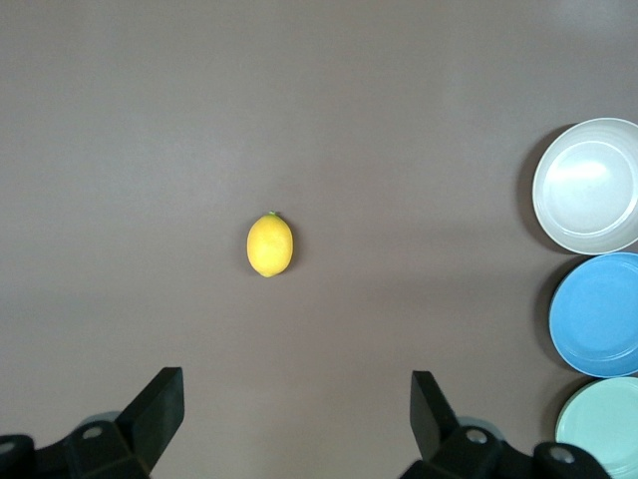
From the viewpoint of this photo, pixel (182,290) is 56.6 centimeters away.
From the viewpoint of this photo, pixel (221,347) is 57.7 centimeters away.
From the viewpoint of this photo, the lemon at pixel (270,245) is 51.2 centimeters away.
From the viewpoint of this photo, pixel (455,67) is 53.5 centimeters away.
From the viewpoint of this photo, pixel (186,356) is 57.8 centimeters away.
